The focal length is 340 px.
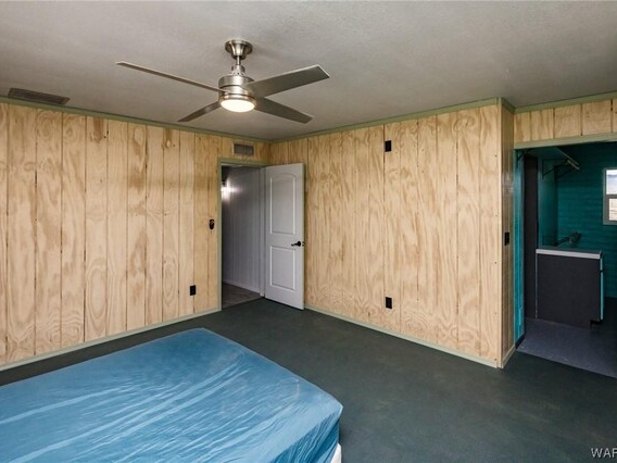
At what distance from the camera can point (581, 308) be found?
13.8 feet

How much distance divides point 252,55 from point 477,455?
2856 mm

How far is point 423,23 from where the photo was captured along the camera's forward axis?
6.09ft

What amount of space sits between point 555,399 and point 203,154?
4.43 m

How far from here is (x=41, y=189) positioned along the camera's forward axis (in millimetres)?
3239

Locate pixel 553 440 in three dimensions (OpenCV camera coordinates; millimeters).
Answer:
(1554, 1329, 2189)

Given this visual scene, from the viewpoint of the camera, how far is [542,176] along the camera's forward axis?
16.9 feet

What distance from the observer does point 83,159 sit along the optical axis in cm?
348

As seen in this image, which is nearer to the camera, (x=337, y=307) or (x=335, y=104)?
(x=335, y=104)

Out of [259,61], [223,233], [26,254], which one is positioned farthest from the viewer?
[223,233]

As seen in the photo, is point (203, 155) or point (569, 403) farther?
point (203, 155)

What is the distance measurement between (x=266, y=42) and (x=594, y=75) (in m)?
2.46

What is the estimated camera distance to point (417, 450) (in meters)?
2.10

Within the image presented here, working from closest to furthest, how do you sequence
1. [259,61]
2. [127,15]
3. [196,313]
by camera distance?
[127,15] → [259,61] → [196,313]

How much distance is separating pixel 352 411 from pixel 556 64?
285cm

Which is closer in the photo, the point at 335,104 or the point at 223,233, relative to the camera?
the point at 335,104

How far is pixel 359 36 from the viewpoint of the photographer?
1.99m

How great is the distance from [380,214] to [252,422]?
288cm

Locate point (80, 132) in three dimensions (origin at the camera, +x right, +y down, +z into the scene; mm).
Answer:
(-2354, -1027, 3446)

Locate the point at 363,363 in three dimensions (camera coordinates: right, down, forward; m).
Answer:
(0.52, 1.26, 3.24)

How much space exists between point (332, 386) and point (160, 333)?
2224 millimetres

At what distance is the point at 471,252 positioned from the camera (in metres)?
3.35

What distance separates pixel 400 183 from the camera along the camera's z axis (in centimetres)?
386
